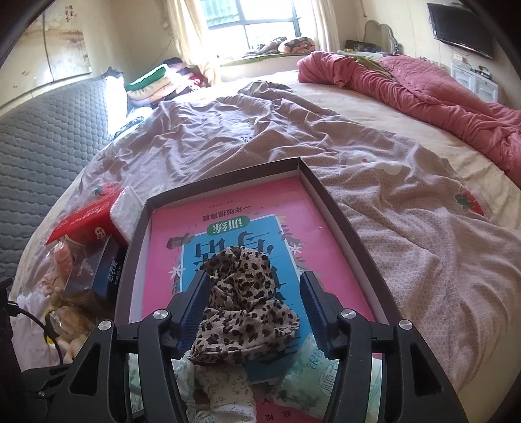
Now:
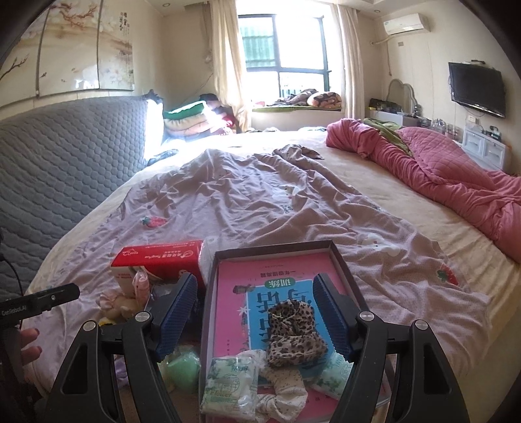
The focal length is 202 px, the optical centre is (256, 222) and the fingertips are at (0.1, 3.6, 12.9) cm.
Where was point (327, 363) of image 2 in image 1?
[296, 358]
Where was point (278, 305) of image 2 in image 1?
[213, 257]
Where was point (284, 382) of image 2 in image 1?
[219, 394]
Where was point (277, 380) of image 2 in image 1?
[209, 389]
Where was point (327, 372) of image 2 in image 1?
[293, 381]
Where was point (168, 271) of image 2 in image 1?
[87, 233]
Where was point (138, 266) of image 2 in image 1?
[63, 236]
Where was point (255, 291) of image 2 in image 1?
[193, 242]
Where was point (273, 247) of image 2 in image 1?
[218, 179]
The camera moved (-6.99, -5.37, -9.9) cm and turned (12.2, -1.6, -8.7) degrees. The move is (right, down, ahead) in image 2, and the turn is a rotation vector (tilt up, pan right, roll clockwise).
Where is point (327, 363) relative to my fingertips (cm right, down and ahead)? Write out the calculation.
Match in image 1: (296, 358)
Lens distortion: too large to triangulate
Estimated depth ≈ 18.0 cm
Right of the camera ≈ 8.1 cm
Down from the camera ≈ 16.2 cm
Offset = (right, down, depth) - fingertips = (8.1, 16.2, 18.0) - (0.1, 3.6, 12.9) = (8.0, 12.6, 5.1) cm
Between the fingers? no
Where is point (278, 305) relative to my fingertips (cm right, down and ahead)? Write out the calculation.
Match in image 1: (213, 257)
Lens distortion: small
With the camera's turn undone = (213, 257) rotated by (-12.2, 1.6, 8.7) degrees = (208, 296)
Shift in x = 208 - 278 = -70 px
Pixels from centre = 208 - 256 = -48 px
Depth = (focal length · move right - pixels from centre · move ahead) / shift = (202 · (-6.99) - (-48) · (-9.9)) / (-70) = (-1411.98 - 475.2) / (-70) = -1887.18 / (-70) = 27.0 cm
Right of the camera ≈ 3.1 cm
Down from the camera ≈ 11.7 cm
Offset = (right, down, depth) - fingertips = (3.1, 11.7, 27.0) - (0.1, 3.6, 12.9) = (3.0, 8.1, 14.1) cm
Between the fingers? no
